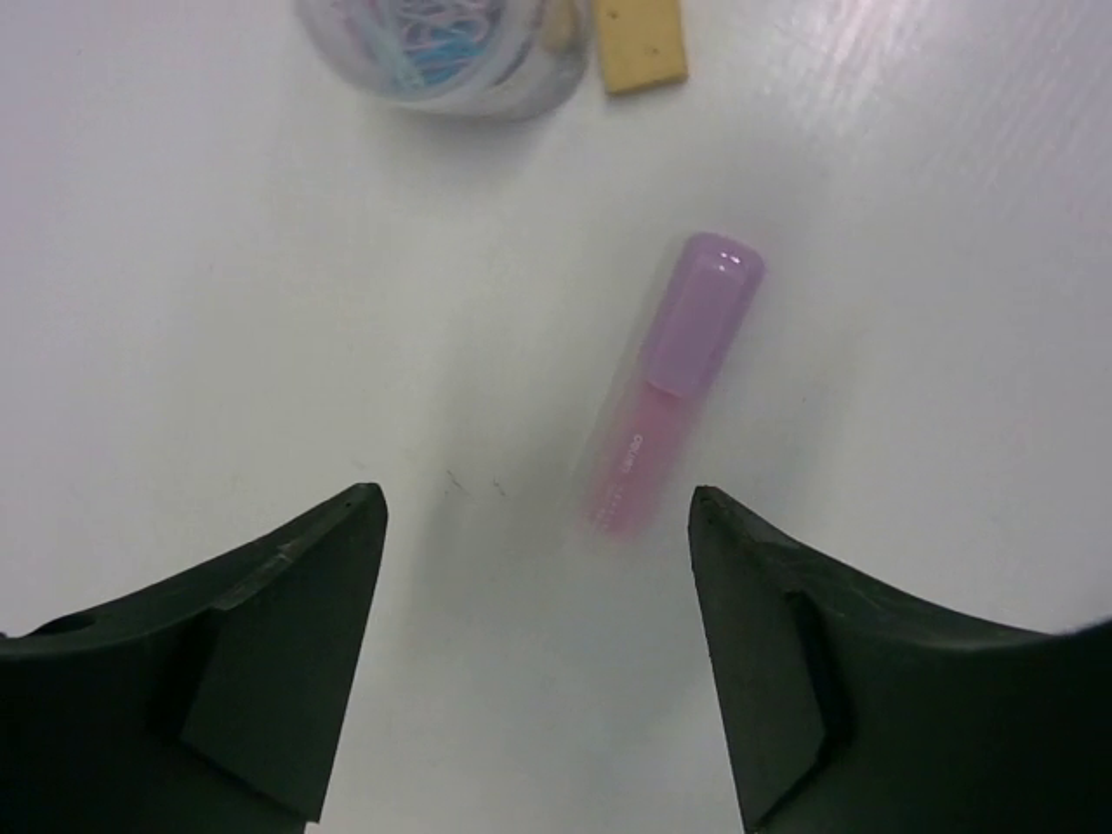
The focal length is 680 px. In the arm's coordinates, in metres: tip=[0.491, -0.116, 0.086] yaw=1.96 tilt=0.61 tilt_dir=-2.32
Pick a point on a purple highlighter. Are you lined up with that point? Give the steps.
Purple highlighter: pixel (716, 277)
Going straight down, the gripper lands at: (613, 398)
Offset right in the image: about 0.032 m
Offset up in the image: about 0.040 m
Image right, in the arm's axes = (cos(yaw), sin(yaw)) = (cos(1.96), sin(1.96)) = (-0.379, 0.925)
Image up, in the arm's axes = (-sin(yaw), cos(yaw)) = (-0.925, -0.379)
Move = offset right * image right + offset up * image up = 0.032 * (-0.379, 0.925) + 0.040 * (-0.925, -0.379) = (-0.049, 0.014) m
Target = tip + move = (0.491, -0.116) + (-0.049, 0.014) = (0.442, -0.102) m
Distance to move = sqrt((-0.049)^2 + 0.014^2) = 0.051 m
Lined up (within 0.02 m)? 0.051 >= 0.02, so no
